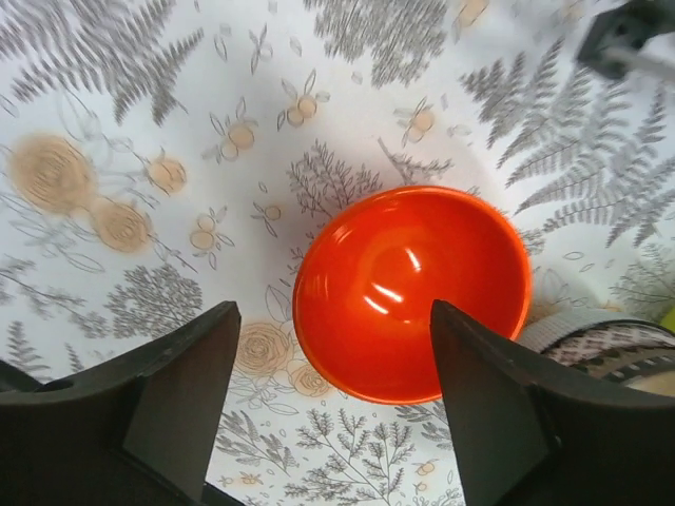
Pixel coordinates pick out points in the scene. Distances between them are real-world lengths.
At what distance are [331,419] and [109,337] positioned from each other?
5.93 inches

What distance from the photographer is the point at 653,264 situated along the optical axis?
0.856ft

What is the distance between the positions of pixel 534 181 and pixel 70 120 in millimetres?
246

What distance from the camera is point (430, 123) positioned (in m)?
0.22

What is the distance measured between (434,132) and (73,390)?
0.649ft

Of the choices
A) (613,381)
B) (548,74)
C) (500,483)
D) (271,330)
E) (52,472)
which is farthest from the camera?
(271,330)

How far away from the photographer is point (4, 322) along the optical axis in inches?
9.25

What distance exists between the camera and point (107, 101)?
0.652ft

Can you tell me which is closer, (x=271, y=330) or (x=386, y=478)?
(x=271, y=330)

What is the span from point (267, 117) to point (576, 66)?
0.16 metres

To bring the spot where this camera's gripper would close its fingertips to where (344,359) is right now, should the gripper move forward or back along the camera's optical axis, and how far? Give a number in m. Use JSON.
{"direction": "forward", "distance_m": 0.059}

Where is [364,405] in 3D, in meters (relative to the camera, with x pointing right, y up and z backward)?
(0.018, -0.100, -0.281)

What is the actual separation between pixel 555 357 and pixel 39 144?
10.75 inches

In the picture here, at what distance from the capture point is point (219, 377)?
0.13 m

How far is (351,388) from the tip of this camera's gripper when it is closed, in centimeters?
6.9

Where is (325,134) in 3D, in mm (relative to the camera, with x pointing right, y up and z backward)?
(-6, 64, -214)

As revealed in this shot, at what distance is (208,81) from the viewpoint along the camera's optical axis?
0.20 meters

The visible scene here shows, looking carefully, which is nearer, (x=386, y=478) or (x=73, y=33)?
(x=73, y=33)

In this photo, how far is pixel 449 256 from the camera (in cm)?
20.8

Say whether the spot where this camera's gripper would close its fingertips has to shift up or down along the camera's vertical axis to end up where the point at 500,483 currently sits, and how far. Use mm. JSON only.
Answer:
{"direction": "down", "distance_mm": 29}

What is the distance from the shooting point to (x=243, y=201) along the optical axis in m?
0.22

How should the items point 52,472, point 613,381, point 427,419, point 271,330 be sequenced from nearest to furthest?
point 52,472, point 613,381, point 271,330, point 427,419

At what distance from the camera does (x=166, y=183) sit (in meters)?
0.22

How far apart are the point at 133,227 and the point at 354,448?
0.21 m

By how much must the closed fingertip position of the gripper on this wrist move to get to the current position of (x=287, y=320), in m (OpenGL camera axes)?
(-0.029, -0.019, -0.102)

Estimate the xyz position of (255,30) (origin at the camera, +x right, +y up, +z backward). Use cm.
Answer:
(-3.9, 10.7, -19.4)

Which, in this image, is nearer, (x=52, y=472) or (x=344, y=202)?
(x=52, y=472)
